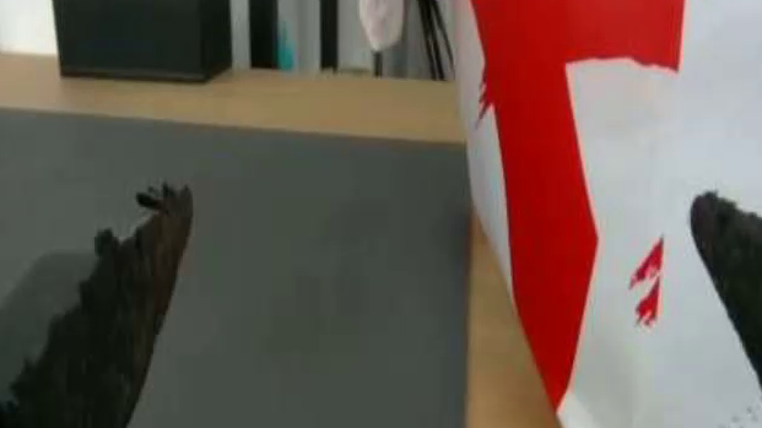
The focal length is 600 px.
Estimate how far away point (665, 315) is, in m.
0.219
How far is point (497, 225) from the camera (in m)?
0.260
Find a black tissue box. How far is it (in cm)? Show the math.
Position in the image: (125, 27)
Endpoints: (55, 24), (231, 32)
Apparent span = sqrt((231 - 55)^2 + (32 - 24)^2) = 176 px
Physical span ≈ 23.1 cm
Distance from the camera = focal length * physical span / apparent span = 600 * 23.1 / 176 = 78.8 cm
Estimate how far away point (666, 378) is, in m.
0.226
